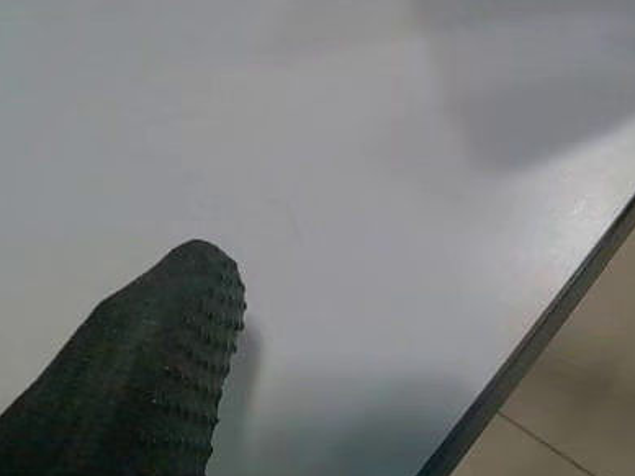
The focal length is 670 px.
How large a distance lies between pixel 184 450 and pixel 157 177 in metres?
0.098

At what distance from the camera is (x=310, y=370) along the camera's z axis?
0.414ft

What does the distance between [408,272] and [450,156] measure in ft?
0.114

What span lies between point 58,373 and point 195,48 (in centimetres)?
14.7

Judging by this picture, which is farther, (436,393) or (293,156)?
(293,156)

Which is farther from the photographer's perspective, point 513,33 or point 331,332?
point 513,33

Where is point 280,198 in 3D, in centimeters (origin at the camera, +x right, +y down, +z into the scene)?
(-0.8, -0.9, 15.5)

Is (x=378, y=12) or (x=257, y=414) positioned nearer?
(x=257, y=414)

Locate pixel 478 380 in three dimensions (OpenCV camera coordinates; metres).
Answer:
(0.029, 0.026, 0.120)

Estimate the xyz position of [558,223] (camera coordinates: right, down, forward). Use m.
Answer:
(0.052, -0.003, 0.139)

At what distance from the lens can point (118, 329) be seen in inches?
2.92

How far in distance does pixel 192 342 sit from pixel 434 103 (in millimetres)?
108

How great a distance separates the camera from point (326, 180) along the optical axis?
15.6 cm

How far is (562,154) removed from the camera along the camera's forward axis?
0.152 metres

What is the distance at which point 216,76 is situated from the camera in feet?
0.619

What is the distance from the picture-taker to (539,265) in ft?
0.438

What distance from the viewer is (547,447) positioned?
783 mm

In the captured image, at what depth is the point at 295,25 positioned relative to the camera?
200 mm

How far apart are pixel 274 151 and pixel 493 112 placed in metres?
0.055

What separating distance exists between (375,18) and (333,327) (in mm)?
105

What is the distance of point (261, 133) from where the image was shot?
17.0 cm
